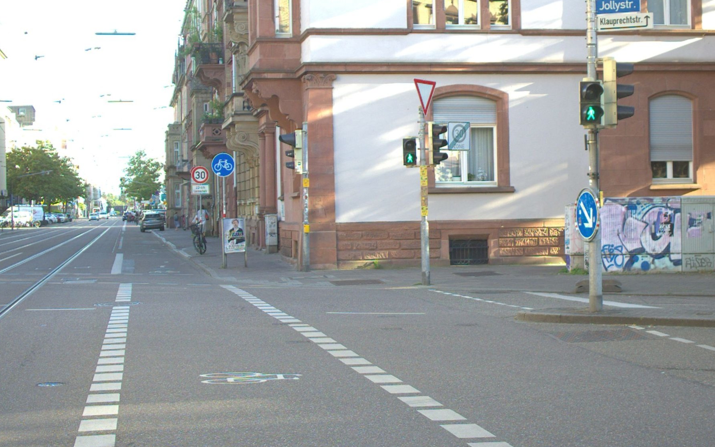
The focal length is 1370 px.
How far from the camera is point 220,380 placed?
11.8 m

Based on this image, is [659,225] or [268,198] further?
[268,198]

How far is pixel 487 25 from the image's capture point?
109ft

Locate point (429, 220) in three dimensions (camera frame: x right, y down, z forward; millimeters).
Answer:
(1717, -76, 32780)

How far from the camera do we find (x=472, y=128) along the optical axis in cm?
2813

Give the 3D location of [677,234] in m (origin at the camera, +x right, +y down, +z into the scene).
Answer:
(6.81, 0.24, 29.13)

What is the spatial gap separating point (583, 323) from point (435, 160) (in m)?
16.3

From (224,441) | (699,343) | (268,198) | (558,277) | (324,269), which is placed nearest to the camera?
(224,441)

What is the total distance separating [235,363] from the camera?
516 inches

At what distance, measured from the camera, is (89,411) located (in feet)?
33.2

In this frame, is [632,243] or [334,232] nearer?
[632,243]

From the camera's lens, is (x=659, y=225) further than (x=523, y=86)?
No

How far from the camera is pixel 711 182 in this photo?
1329 inches

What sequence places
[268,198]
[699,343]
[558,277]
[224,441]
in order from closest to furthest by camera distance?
[224,441] → [699,343] → [558,277] → [268,198]

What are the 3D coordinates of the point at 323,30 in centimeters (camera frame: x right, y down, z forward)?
(-81, -453, 3233)

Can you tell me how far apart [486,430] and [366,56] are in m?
24.0

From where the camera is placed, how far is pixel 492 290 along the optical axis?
85.3 feet

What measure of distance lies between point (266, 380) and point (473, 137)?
16949mm

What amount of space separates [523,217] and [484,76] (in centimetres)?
352

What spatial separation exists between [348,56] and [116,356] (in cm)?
1944

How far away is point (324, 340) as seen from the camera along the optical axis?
50.1 ft

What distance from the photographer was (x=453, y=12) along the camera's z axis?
3293 centimetres

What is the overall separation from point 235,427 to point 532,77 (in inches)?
982
